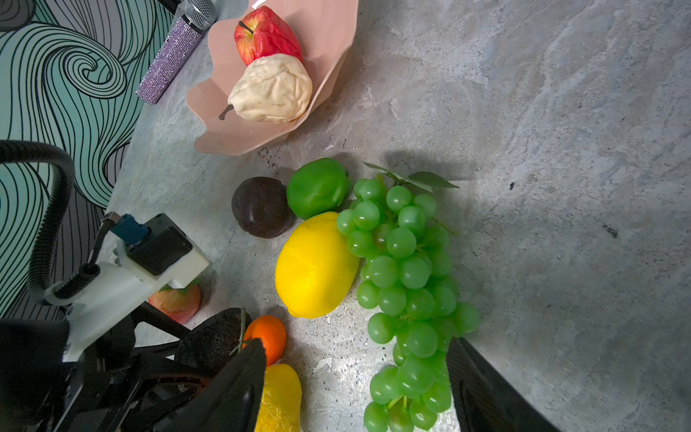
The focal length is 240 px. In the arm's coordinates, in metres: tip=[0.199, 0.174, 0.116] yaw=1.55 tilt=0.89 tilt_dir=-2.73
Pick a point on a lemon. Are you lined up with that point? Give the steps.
Lemon: pixel (315, 266)
Spot straight below the gripper: (402, 331)
Offset right in the picture ≈ -0.058 m
Offset up in the picture ≈ 0.039 m
Picture right, in the arm's axes = (cos(yaw), sin(yaw)) = (cos(1.55), sin(1.55)) = (0.021, 1.000)
Picture up, in the arm's axes = (-sin(yaw), cos(yaw)) = (-1.000, 0.021)
Move = offset right × picture right + offset up × picture up = -0.058 × (0.021, 1.000) + 0.039 × (-1.000, 0.021) = (-0.040, -0.057) m
Target = tip + move = (0.199, 0.174) + (-0.040, -0.057) = (0.159, 0.117) m
Length of the move = √((-0.040)² + (-0.057)²) = 0.070 m
Lined up (within 0.02 m)? 0.070 ≥ 0.02, so no
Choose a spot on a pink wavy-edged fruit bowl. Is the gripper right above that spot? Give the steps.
Pink wavy-edged fruit bowl: pixel (322, 21)
Spot straight below the gripper: (402, 331)
Offset right in the picture ≈ -0.083 m
Offset up in the picture ≈ 0.319 m
Picture right, in the arm's axes = (cos(yaw), sin(yaw)) = (cos(1.55), sin(1.55)) = (0.021, 1.000)
Picture up, in the arm's axes = (-sin(yaw), cos(yaw)) = (-1.000, 0.021)
Move = offset right × picture right + offset up × picture up = -0.083 × (0.021, 1.000) + 0.319 × (-1.000, 0.021) = (-0.321, -0.076) m
Target = tip + move = (0.199, 0.174) + (-0.321, -0.076) = (-0.122, 0.098) m
Length of the move = √((-0.321)² + (-0.076)²) = 0.330 m
Lined up (within 0.02 m)? 0.330 ≥ 0.02, so no
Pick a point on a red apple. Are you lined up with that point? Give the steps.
Red apple: pixel (265, 36)
Spot straight below the gripper: (402, 331)
Offset right in the picture ≈ -0.129 m
Offset up in the picture ≈ 0.275 m
Picture right, in the arm's axes = (cos(yaw), sin(yaw)) = (cos(1.55), sin(1.55)) = (0.021, 1.000)
Picture up, in the arm's axes = (-sin(yaw), cos(yaw)) = (-1.000, 0.021)
Move = offset right × picture right + offset up × picture up = -0.129 × (0.021, 1.000) + 0.275 × (-1.000, 0.021) = (-0.278, -0.123) m
Target = tip + move = (0.199, 0.174) + (-0.278, -0.123) = (-0.079, 0.051) m
Length of the move = √((-0.278)² + (-0.123)²) = 0.304 m
Lined up (within 0.02 m)? 0.304 ≥ 0.02, so no
